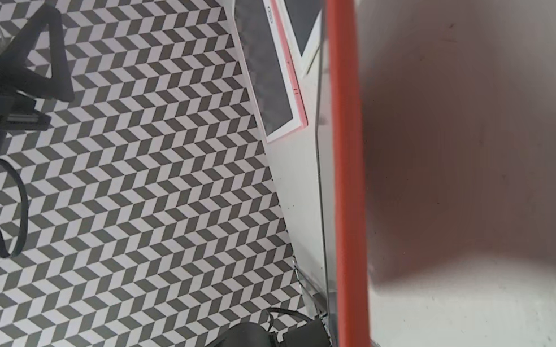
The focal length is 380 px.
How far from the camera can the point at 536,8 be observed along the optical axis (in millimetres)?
78

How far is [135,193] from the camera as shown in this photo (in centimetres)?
73.0

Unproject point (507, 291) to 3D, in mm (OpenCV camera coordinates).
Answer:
(78, 38, 120)

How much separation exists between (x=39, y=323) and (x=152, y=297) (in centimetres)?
17.6

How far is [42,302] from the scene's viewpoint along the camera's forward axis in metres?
0.70

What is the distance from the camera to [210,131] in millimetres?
756

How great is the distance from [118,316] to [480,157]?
2.439ft

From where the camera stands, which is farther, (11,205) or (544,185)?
(11,205)

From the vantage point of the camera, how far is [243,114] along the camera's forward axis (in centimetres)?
76.7

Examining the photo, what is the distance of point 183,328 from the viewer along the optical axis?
2.466ft

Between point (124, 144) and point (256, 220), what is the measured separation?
274mm

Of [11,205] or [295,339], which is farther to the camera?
[11,205]

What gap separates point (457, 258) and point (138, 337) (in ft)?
2.35

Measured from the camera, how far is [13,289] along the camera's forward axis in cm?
69.2

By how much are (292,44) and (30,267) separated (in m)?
0.64

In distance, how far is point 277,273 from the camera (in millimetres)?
785

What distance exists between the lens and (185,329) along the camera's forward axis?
752 millimetres

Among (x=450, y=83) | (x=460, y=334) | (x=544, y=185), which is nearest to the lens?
(x=544, y=185)

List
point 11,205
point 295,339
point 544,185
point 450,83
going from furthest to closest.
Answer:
point 11,205, point 295,339, point 450,83, point 544,185

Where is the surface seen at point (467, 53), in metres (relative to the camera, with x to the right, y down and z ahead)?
(0.056, -0.033, 0.106)

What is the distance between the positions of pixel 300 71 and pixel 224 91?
1.645 feet

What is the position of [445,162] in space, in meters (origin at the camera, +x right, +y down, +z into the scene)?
(0.062, -0.004, 0.133)

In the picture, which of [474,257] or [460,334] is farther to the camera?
[460,334]
